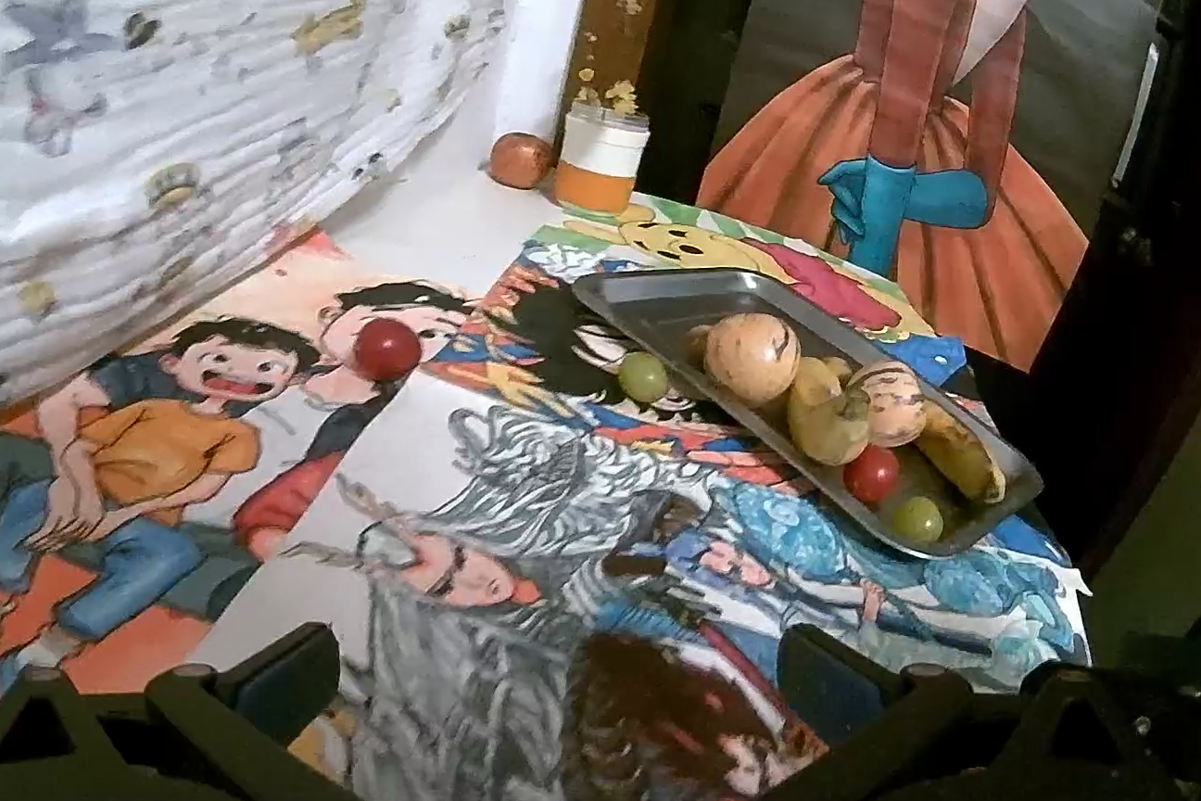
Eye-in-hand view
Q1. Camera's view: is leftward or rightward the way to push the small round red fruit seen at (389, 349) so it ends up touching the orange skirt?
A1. rightward

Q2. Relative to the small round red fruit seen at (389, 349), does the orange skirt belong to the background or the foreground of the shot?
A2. the background

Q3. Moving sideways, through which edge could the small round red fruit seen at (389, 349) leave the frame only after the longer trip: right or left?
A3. right

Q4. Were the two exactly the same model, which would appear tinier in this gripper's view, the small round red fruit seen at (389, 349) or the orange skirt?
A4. the orange skirt

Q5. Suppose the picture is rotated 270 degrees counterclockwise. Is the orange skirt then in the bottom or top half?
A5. bottom

